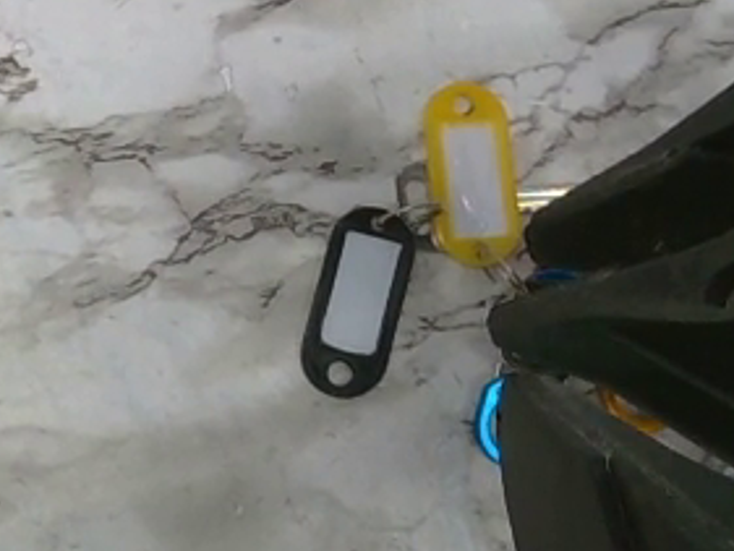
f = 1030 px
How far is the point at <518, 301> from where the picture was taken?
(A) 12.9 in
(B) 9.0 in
(B)
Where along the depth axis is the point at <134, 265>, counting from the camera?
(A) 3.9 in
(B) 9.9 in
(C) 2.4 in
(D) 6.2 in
(B)
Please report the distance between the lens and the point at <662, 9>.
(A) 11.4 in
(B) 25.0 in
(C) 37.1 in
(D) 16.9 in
(A)
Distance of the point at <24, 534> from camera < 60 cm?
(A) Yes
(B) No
(A)
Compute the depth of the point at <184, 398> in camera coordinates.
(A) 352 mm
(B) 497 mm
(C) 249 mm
(C)
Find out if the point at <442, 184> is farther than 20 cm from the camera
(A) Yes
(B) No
(A)
